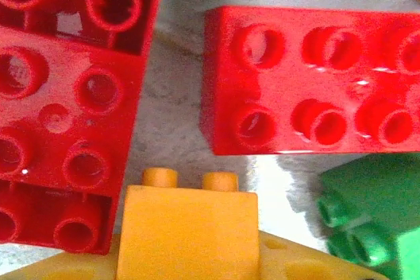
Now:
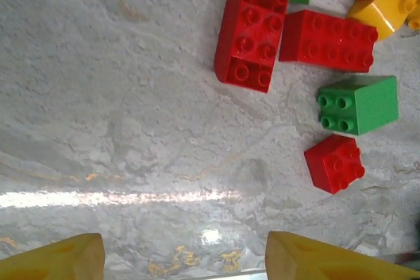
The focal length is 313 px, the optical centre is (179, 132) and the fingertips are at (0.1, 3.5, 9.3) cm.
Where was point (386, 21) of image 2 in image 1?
out of view
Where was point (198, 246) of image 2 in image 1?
out of view
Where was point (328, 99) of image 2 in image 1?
[334, 211]
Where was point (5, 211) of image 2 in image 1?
out of view
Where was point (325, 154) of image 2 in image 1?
out of view
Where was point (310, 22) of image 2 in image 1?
[238, 48]
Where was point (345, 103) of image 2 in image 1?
[370, 256]
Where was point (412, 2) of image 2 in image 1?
out of view
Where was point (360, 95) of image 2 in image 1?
[412, 247]
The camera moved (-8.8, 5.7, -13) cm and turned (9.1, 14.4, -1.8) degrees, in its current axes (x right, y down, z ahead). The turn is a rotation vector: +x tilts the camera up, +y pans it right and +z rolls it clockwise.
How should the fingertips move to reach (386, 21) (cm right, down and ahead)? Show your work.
Match in image 1: out of view, so can't triangulate
Depth by eye: about 21.8 cm
Right of the camera: about 14.6 cm
Down from the camera: about -7.9 cm
Offset = (right, down, depth) - fingertips = (14.6, -7.9, 21.8) - (0.1, 3.5, 9.3) = (14.5, -11.4, 12.5) cm
Between the fingers? no
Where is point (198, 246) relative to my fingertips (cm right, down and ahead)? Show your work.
Match in image 1: out of view, so can't triangulate
Depth by eye: about 21.6 cm
Right of the camera = (x - centre x) * depth / focal length = (198 - 179) * 21.6 / 313 = 1.3 cm
Down from the camera = (y - centre y) * depth / focal length = (246 - 132) * 21.6 / 313 = 7.9 cm
Offset = (right, down, depth) - fingertips = (1.3, 7.9, 21.6) - (0.1, 3.5, 9.3) = (1.2, 4.4, 12.3) cm
Between the fingers? no
